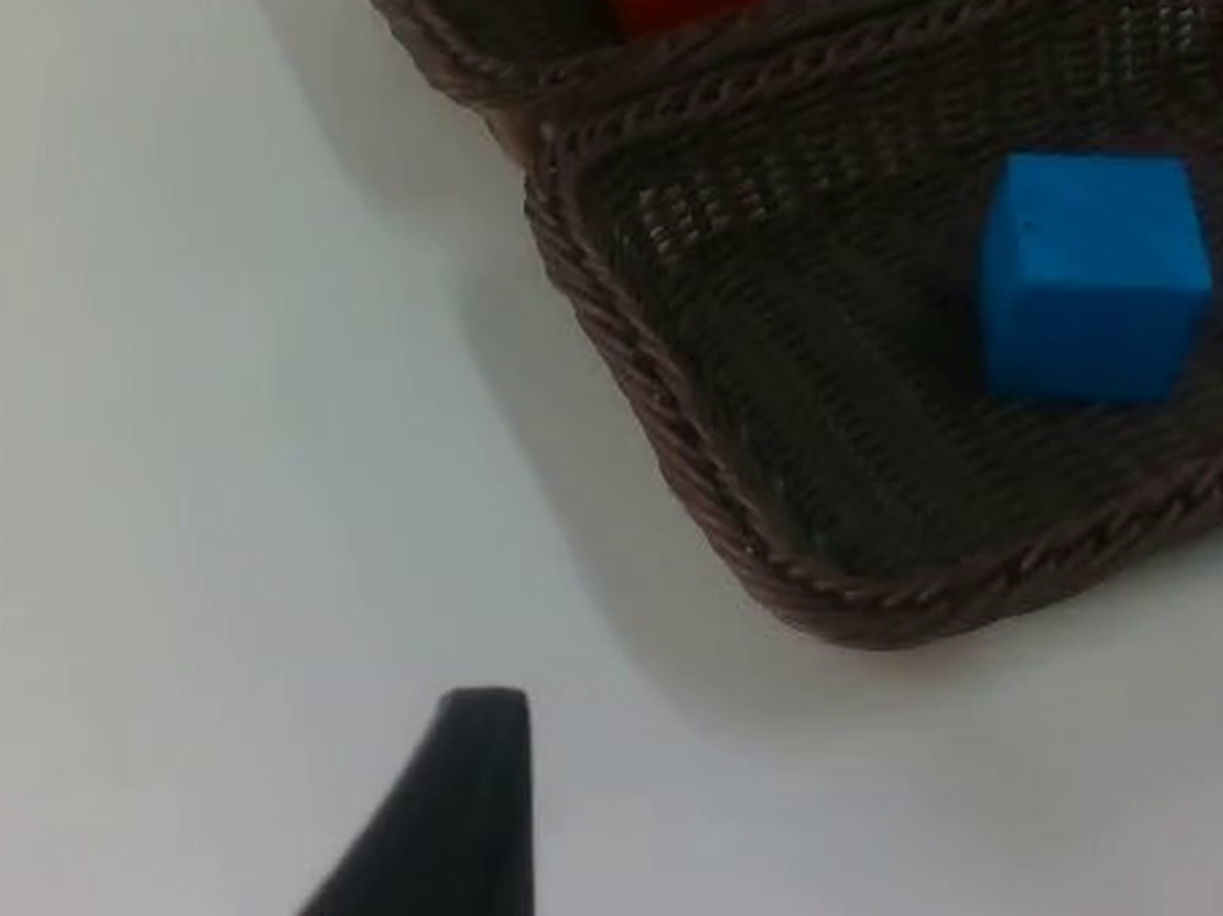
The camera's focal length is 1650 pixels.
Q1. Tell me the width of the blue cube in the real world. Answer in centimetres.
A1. 6.2cm

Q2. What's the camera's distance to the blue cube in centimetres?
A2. 44.1cm

